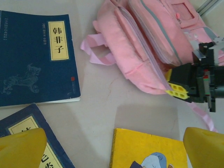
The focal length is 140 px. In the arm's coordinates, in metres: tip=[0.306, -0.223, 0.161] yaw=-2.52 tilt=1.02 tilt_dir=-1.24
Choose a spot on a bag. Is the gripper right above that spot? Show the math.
Bag: pixel (140, 46)
Where the gripper would land: (75, 149)
Gap right in the image ~ 0.087 m
Gap up in the image ~ 0.174 m
Image right, in the arm's axes = (cos(yaw), sin(yaw)) = (cos(-2.52), sin(-2.52)) = (-0.813, -0.582)
Image up, in the arm's axes = (-sin(yaw), cos(yaw)) = (0.582, -0.813)
Move = gap right * image right + gap up * image up = 0.087 * (-0.813, -0.582) + 0.174 * (0.582, -0.813) = (0.031, -0.192) m
New position = tip + move = (0.306, -0.223) + (0.031, -0.192) = (0.337, -0.415) m
Length of the move = sqrt(0.031**2 + (-0.192)**2) = 0.194 m
Lined up (within 0.02 m)? 0.194 >= 0.02, so no
